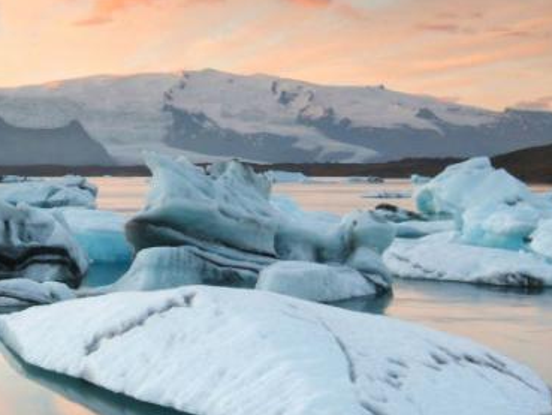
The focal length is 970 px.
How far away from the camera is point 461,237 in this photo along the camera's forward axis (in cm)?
2103

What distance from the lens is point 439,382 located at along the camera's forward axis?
678 cm

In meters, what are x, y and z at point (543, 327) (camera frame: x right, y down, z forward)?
(3.22, 1.44, 11.69)

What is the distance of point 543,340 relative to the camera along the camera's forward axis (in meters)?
10.7

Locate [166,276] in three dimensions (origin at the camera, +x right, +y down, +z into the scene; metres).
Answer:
(-1.52, 0.96, 13.48)

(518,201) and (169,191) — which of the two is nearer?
(169,191)

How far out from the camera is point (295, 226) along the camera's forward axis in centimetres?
1529

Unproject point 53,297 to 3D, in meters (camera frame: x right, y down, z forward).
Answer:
(-2.87, 1.16, 12.50)

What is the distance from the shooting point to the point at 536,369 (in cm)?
905

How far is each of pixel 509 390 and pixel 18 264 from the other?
1019cm

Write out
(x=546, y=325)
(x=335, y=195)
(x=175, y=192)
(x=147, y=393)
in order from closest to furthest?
(x=147, y=393) → (x=546, y=325) → (x=175, y=192) → (x=335, y=195)

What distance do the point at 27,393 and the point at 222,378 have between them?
1845mm

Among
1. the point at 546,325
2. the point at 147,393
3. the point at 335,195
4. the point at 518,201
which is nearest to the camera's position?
the point at 147,393

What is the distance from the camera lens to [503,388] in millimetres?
7138

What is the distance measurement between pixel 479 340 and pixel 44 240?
26.3 feet

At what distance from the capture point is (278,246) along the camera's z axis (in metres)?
15.2

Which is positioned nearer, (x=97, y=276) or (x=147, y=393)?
(x=147, y=393)

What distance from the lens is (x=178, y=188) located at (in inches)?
581

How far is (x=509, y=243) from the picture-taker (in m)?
20.7

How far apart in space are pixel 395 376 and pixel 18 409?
278 cm

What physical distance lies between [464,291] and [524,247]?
6.55 meters

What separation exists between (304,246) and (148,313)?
7262mm
